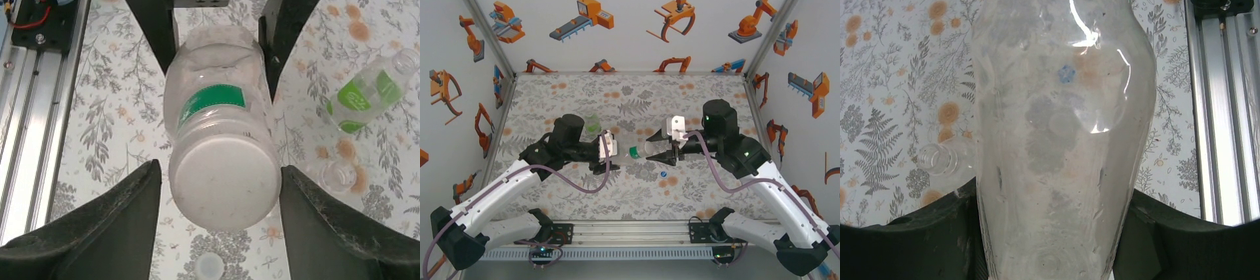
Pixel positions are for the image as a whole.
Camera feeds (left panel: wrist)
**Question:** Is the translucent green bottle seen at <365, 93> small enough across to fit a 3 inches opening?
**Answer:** yes

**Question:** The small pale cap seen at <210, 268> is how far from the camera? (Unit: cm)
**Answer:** approximately 44.0 centimeters

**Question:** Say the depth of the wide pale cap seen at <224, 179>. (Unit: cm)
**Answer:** approximately 13.6 centimeters

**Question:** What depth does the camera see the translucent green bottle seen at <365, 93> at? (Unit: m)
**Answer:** approximately 0.474 meters

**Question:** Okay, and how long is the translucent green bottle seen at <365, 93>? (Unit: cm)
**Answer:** approximately 13.8 centimeters

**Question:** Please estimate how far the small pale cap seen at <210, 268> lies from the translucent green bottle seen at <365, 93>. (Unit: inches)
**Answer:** approximately 10.8 inches

